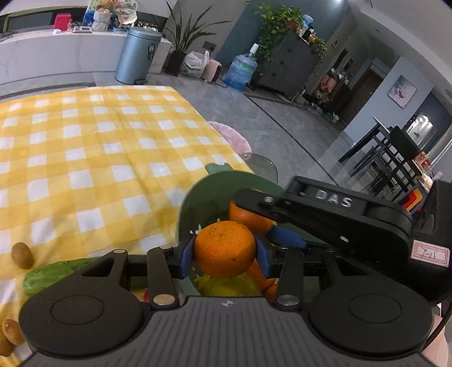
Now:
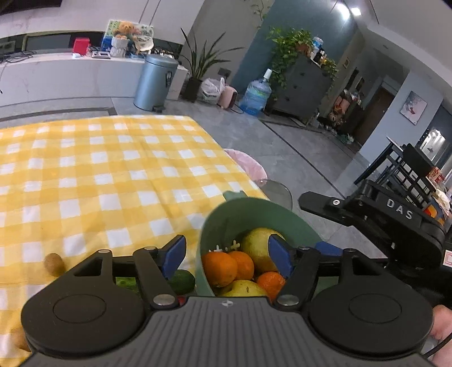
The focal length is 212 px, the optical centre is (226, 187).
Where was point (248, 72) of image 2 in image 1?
[234, 46]
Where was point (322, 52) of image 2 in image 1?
[311, 30]
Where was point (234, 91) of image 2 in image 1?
[219, 64]
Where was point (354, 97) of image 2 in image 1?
[341, 77]
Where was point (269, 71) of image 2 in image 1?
[255, 45]
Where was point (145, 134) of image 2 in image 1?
[122, 105]
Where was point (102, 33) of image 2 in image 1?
[84, 8]
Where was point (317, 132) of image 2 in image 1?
[302, 109]
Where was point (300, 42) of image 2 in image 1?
[290, 19]
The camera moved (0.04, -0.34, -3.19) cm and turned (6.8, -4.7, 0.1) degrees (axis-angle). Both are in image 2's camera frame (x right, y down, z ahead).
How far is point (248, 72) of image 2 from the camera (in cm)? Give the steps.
Same point in image 1: (234, 46)
Lens distortion: too large to triangulate
Depth by eye ≈ 224.7 cm
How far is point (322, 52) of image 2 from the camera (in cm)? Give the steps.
Same point in image 1: (311, 30)
Lens distortion: too large to triangulate
Depth by eye ≈ 245.4 cm
